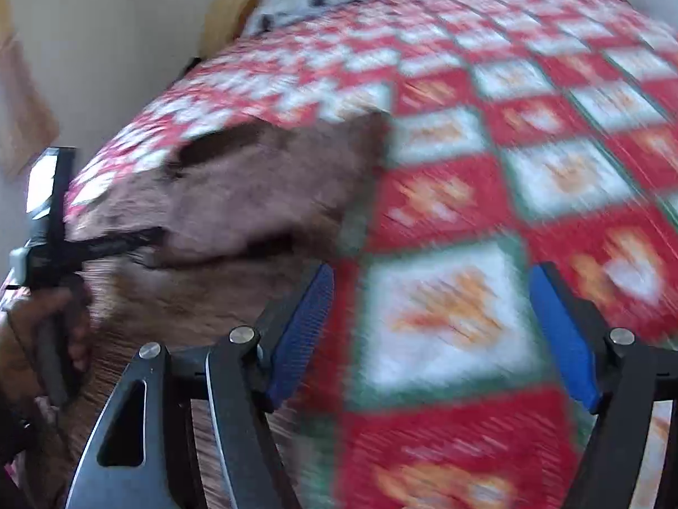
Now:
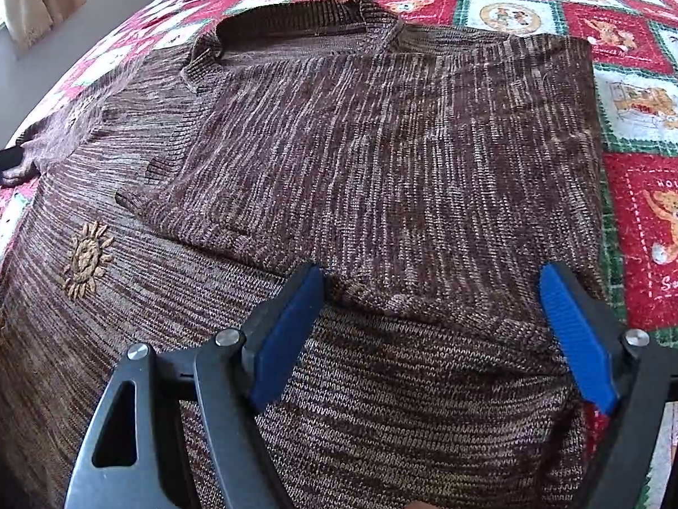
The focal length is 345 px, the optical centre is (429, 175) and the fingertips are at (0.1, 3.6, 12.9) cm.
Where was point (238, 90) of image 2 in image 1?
[196, 191]
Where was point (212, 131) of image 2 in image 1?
[184, 217]
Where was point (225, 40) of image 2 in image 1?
[186, 160]
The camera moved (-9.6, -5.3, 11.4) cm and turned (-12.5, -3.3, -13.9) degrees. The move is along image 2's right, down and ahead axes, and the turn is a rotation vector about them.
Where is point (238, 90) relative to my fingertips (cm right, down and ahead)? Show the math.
Match in image 1: (196, 191)
Lens distortion: noticeable, but triangulation still works here
Corrected for the turn = (196, 191) rotated by (12.5, 3.3, 13.9) degrees = (229, 62)
Shift in y = 62 - 90 = -28 px
Pixels from centre = 62 - 175 = -113 px
Depth = (focal length * move down - pixels from centre * move ahead) / shift = (345 * (-5.3) - (-113) * 11.4) / (-28) = (-1828.5 - (-1288.2)) / (-28) = -540.3 / (-28) = 19.3 cm
Right of the camera: about -12.3 cm
Down from the camera: about -5.5 cm
Offset = (right, down, depth) - fingertips = (-12.3, -5.5, 19.3) - (0.1, 3.6, 12.9) = (-12.4, -9.1, 6.4) cm
If I closed now, would that point be between the fingertips? no
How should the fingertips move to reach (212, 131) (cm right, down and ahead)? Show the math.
Match in image 1: (184, 217)
Lens distortion: noticeable, but triangulation still works here
Corrected for the turn = (184, 217) rotated by (12.5, 3.3, 13.9) degrees = (215, 85)
Shift in y = 85 - 131 = -46 px
Pixels from centre = 85 - 175 = -90 px
Depth = (focal length * move down - pixels from centre * move ahead) / shift = (345 * (-5.3) - (-90) * 11.4) / (-46) = (-1828.5 - (-1026)) / (-46) = -802.5 / (-46) = 17.4 cm
Right of the camera: about -12.9 cm
Down from the camera: about -2.6 cm
Offset = (right, down, depth) - fingertips = (-12.9, -2.6, 17.4) - (0.1, 3.6, 12.9) = (-13.0, -6.2, 4.5) cm
If I closed now, would that point be between the fingertips? no
